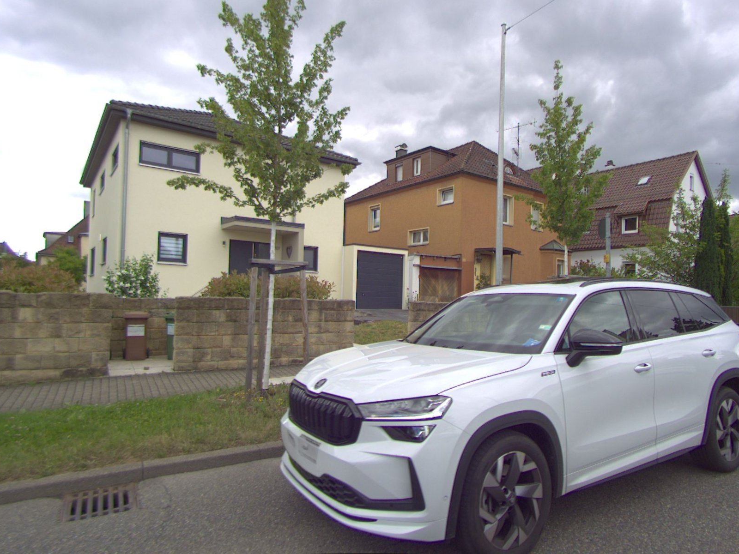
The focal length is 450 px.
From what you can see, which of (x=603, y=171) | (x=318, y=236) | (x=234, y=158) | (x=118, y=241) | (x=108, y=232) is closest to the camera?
(x=234, y=158)

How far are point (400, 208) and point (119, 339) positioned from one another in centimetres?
1783

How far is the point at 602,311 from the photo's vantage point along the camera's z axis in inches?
138

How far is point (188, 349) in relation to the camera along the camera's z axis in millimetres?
8022

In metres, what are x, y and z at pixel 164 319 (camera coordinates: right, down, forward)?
(-4.07, 0.81, 9.02)

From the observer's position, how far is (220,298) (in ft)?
27.2

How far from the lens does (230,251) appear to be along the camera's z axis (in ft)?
55.2

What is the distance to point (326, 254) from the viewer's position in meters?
19.1

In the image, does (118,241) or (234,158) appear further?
(118,241)

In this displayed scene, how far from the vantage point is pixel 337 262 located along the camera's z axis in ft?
63.7

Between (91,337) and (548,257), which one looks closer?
(91,337)

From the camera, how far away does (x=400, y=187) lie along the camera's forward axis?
978 inches

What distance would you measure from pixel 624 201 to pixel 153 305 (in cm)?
2870

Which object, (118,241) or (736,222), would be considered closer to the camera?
(118,241)

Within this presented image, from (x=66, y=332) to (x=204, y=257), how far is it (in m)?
9.23

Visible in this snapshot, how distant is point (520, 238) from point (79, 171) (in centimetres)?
2267

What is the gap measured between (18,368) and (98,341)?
3.59ft

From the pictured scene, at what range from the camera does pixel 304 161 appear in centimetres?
579

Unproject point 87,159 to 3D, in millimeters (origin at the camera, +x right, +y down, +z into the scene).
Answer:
(-12688, -5061, 20410)

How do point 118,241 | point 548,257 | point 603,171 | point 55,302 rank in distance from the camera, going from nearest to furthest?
1. point 55,302
2. point 603,171
3. point 118,241
4. point 548,257

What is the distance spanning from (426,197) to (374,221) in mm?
4931

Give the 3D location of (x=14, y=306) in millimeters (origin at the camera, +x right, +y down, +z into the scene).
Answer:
(-5351, 425, 6834)

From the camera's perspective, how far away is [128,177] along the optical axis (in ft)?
48.3
